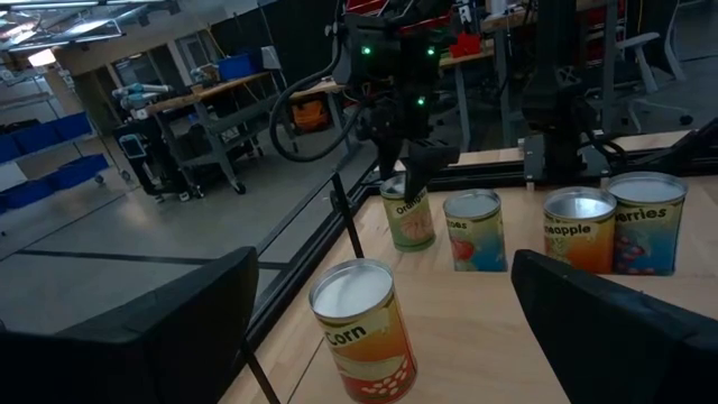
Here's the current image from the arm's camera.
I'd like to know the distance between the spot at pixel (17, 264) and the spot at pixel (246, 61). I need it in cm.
288.3
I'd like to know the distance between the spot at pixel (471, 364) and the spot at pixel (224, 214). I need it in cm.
310.9
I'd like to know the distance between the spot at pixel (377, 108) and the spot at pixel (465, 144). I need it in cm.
273.0
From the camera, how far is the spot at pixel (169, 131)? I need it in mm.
3571
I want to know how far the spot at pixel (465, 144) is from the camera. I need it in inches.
118.1
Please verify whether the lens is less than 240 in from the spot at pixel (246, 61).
yes
